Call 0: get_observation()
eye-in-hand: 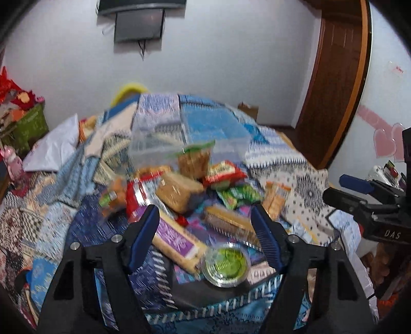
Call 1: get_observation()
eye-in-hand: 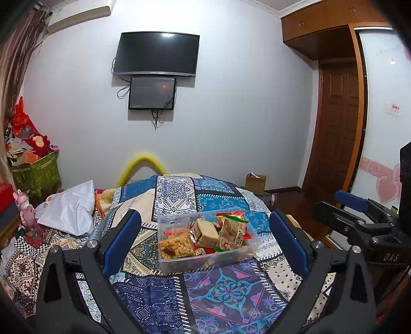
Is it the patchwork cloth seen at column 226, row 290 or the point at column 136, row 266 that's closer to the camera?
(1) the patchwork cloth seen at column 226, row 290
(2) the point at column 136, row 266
1
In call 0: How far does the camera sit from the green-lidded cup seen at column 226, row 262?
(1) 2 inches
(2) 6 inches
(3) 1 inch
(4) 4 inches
2
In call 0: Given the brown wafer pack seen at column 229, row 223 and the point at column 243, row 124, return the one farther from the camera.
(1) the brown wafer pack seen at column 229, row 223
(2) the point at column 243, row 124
2
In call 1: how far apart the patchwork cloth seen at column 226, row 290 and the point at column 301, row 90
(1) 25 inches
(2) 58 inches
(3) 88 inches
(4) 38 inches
3
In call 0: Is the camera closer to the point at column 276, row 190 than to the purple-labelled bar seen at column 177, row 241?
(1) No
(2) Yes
1
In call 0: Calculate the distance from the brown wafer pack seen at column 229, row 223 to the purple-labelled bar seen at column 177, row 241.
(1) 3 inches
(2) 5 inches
1
